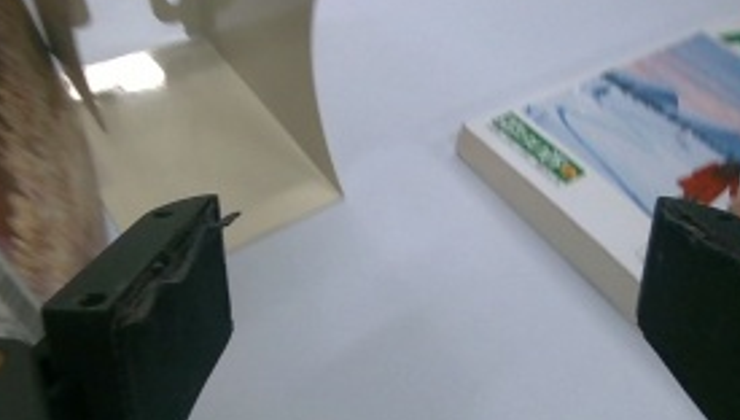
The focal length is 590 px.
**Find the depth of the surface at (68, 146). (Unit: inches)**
9.0 inches.

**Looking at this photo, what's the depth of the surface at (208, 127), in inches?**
10.8 inches.

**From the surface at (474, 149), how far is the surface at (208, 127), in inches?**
4.8 inches.

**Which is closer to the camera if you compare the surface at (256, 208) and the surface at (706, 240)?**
The surface at (706, 240).

